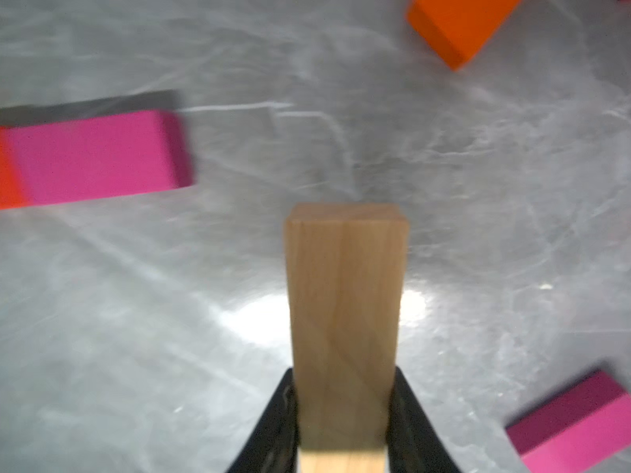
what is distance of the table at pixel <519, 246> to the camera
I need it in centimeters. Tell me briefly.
Around 11.9 cm.

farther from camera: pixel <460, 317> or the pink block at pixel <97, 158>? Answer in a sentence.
I'd go with pixel <460, 317>.

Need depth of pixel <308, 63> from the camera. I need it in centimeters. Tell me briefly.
Approximately 10.8 cm.

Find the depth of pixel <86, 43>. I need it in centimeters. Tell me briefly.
Estimated at 11.3 cm.

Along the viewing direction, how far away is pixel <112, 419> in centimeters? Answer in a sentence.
That's 15.7 cm.

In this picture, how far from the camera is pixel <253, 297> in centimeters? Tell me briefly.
Roughly 13.4 cm from the viewpoint.

